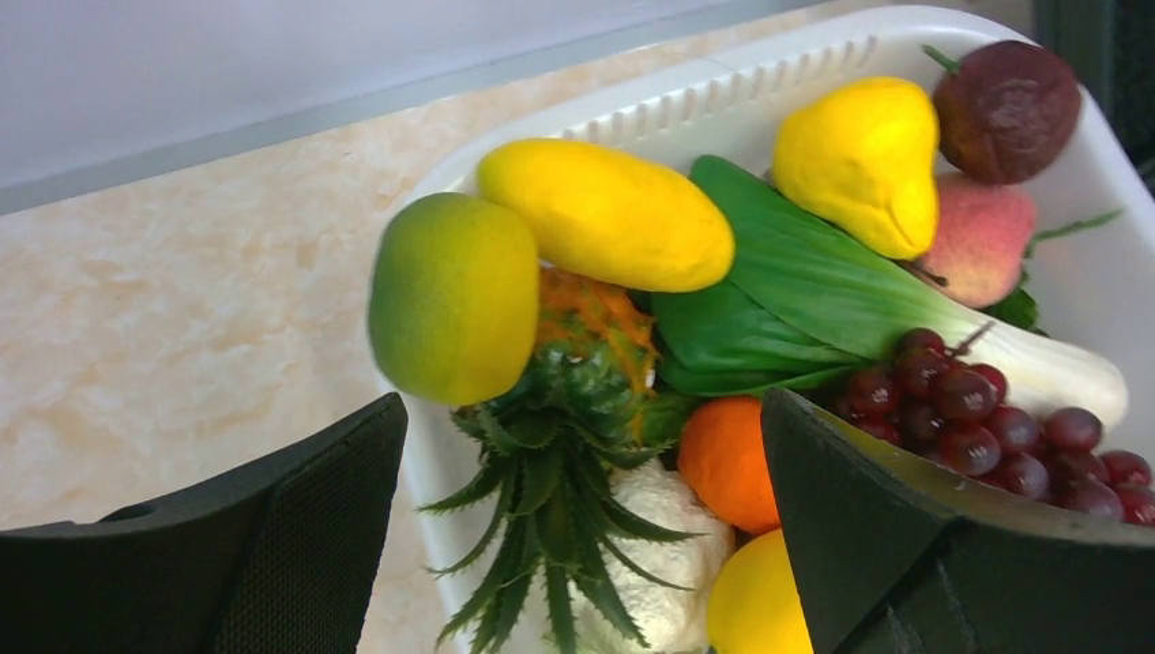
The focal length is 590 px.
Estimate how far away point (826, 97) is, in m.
0.269
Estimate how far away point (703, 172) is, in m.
0.300
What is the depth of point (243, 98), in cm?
40.5
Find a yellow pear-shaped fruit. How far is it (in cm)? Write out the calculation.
Position in the image: (856, 146)
Endpoints: (854, 82), (854, 236)
Apparent size = 236 - 82 = 154 px
Real size ≈ 7.1 cm
Distance = focal length × real size / apparent size = 590 × 7.1 / 154 = 27.2 cm
